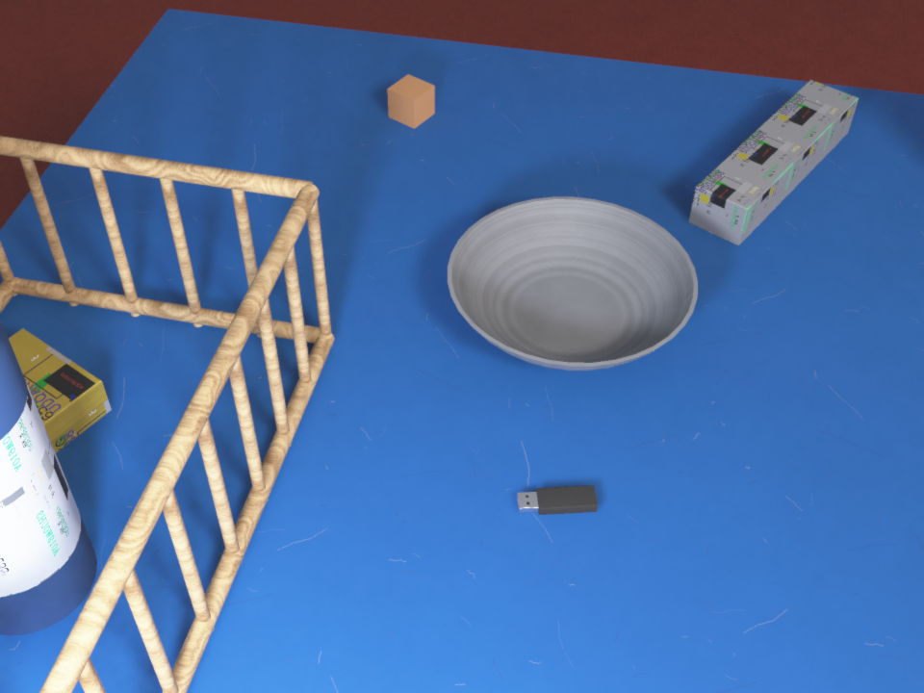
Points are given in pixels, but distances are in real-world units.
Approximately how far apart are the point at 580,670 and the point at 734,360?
26.5 centimetres

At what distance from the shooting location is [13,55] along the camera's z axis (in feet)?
7.027

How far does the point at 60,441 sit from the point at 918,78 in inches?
74.65

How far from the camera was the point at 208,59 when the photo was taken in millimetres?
1030

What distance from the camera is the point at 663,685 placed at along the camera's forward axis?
1.968 feet

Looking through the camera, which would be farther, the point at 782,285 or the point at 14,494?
the point at 782,285

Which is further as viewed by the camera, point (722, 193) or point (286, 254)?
point (722, 193)

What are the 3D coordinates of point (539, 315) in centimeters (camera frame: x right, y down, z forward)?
(5.5, -2.2, 79.2)

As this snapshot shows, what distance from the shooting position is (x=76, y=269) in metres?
0.828

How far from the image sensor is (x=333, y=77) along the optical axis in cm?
101.1

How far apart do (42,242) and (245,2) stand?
5.183ft

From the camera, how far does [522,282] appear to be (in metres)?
0.816

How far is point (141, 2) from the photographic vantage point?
2.287 metres

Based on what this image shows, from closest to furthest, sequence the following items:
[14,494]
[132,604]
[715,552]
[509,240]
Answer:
1. [132,604]
2. [14,494]
3. [715,552]
4. [509,240]

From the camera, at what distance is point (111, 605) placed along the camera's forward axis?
1.561 ft

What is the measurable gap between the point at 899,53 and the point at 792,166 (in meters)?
1.505

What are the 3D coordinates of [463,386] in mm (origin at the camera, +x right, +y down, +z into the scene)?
(1, 27, 750)
